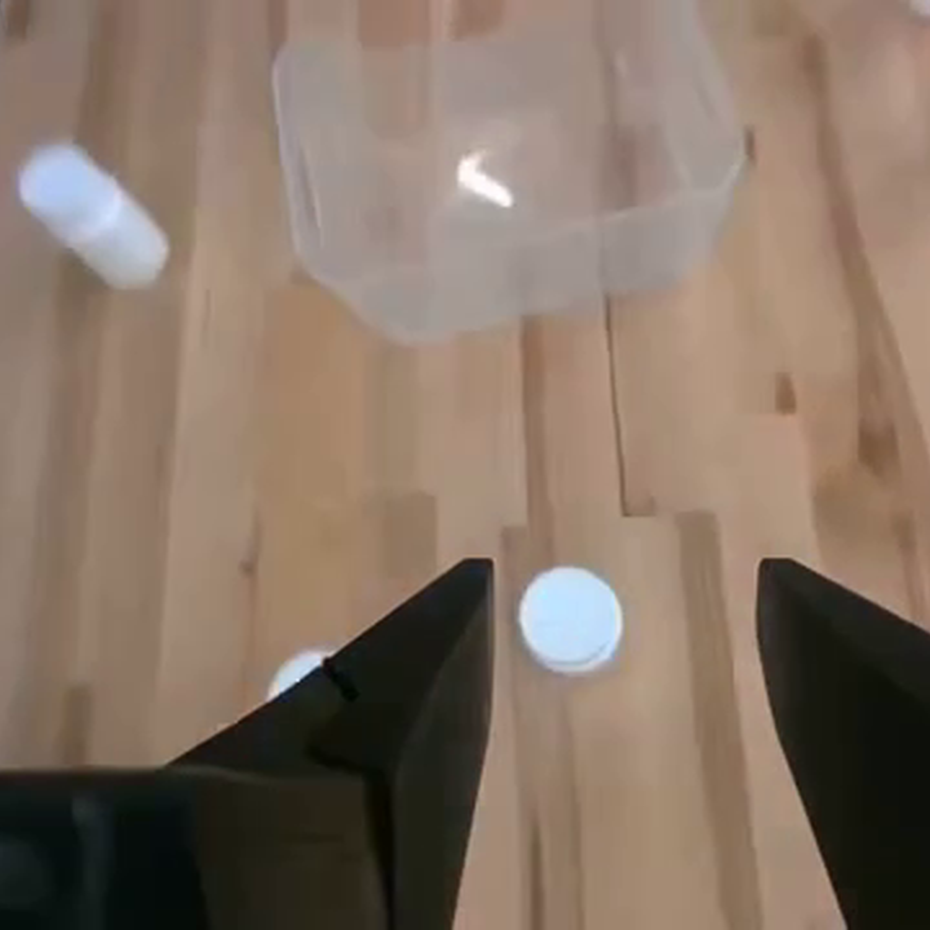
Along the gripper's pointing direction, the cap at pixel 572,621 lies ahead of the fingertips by 7.0 inches.
